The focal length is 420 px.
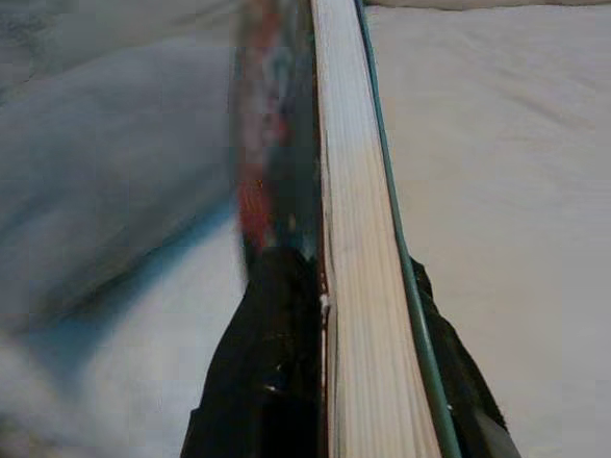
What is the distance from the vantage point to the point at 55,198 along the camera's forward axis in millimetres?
297

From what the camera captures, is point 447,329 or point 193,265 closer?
point 447,329

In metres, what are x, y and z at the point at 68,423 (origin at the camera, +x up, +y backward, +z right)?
(-0.158, -0.339, -0.193)

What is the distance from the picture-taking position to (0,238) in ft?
0.95

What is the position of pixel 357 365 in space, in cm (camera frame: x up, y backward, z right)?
(-2.1, -6.5, 0.8)

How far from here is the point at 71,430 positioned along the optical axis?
0.34 m

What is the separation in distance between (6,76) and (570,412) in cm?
58.6

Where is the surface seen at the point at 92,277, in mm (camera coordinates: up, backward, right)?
(-35, -296, -152)

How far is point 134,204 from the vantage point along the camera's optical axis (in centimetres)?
31.9

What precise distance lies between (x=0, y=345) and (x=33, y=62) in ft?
1.02

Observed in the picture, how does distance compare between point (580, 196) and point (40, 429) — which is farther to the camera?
point (580, 196)

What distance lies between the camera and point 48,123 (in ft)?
1.09

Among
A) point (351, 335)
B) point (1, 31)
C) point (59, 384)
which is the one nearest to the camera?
point (351, 335)

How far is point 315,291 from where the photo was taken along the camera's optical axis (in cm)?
7.5

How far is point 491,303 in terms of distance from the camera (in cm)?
35.0

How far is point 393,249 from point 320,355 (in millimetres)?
22

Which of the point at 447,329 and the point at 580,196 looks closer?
the point at 447,329

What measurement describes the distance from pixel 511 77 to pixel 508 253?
455 mm

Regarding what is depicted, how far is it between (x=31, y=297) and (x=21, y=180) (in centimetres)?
9.3

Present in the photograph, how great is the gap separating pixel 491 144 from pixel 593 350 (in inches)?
12.26

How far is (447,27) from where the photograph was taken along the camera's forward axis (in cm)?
93.8

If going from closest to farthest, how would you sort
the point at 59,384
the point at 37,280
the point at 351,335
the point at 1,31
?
1. the point at 351,335
2. the point at 37,280
3. the point at 59,384
4. the point at 1,31

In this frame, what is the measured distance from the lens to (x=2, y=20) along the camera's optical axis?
0.44 metres
